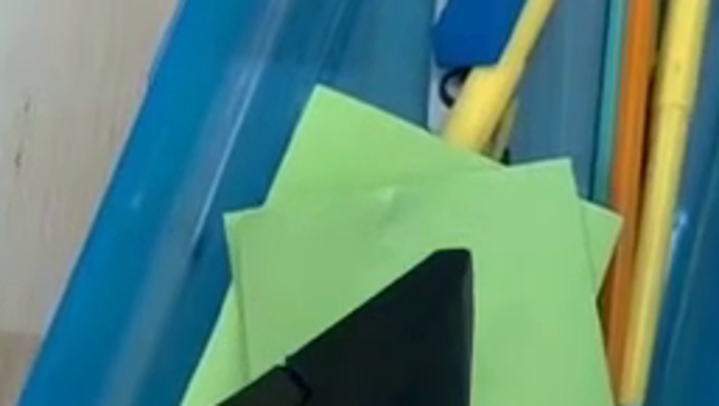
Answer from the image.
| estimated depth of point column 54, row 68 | 244 mm |
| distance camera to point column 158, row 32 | 244 mm |
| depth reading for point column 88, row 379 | 213 mm |
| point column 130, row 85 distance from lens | 242 mm |
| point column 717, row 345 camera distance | 201 mm |
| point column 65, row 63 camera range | 244 mm |
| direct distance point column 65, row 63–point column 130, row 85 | 17 mm |
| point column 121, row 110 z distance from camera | 241 mm |
